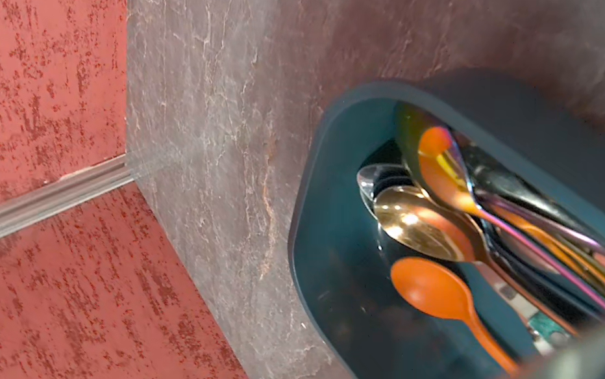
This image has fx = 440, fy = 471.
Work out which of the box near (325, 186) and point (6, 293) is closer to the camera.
The nearer one is the box near (325, 186).

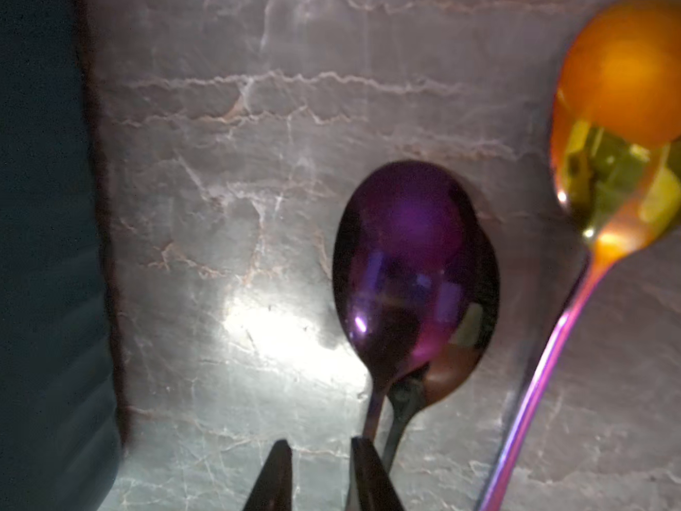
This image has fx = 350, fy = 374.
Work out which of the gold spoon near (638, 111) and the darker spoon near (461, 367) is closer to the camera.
The nearer one is the gold spoon.

